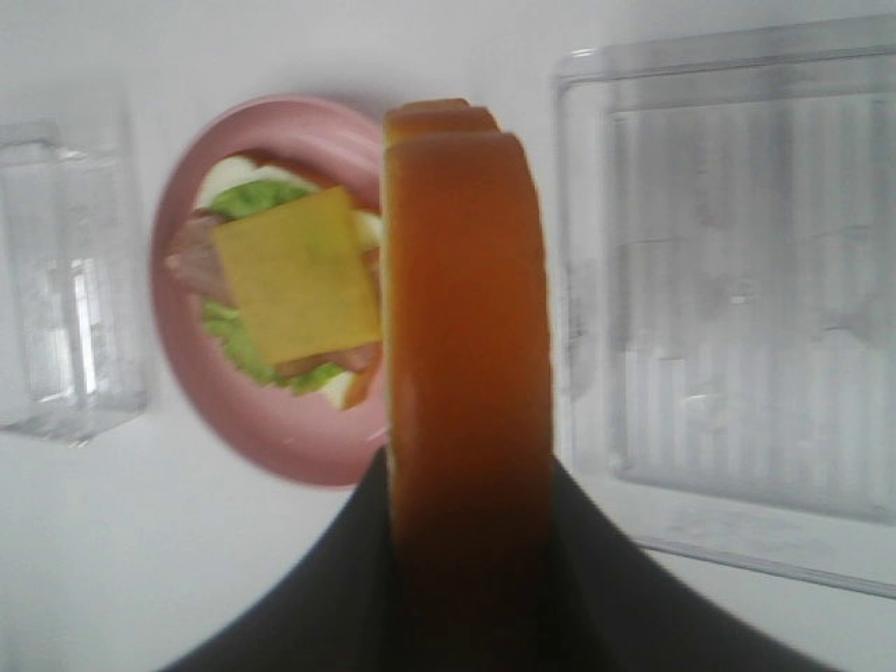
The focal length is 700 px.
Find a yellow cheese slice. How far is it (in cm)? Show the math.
Location: (300, 280)
Opposite edges: (279, 206), (317, 354)
Size in the image = √((317 − 279)² + (354 − 206)²) = 153 px
True size ≈ 7.8 cm
Distance = focal length × true size / size in the image = 700 × 7.8 / 153 = 35.7 cm
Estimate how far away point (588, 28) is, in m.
0.315
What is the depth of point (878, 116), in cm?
27.3
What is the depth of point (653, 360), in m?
0.319
